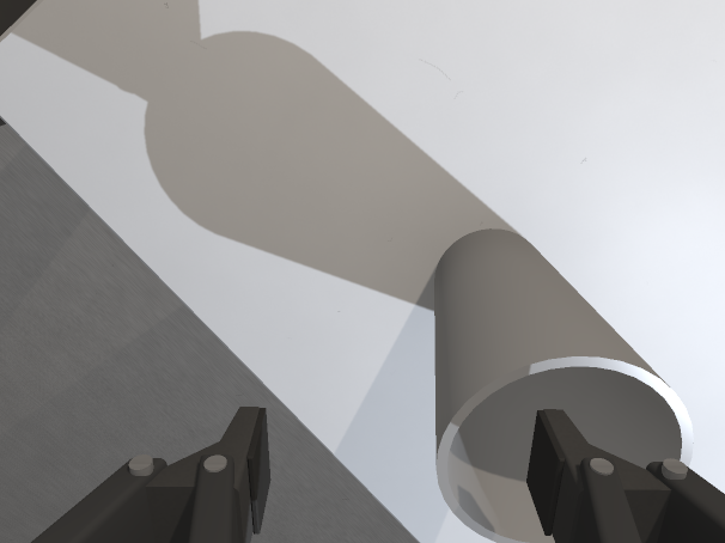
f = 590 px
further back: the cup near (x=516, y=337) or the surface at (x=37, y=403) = surface at (x=37, y=403)
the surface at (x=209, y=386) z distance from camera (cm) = 111
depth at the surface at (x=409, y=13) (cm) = 21
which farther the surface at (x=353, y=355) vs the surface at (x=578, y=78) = surface at (x=353, y=355)
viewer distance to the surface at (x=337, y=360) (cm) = 28
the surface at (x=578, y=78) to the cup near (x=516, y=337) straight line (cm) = 12
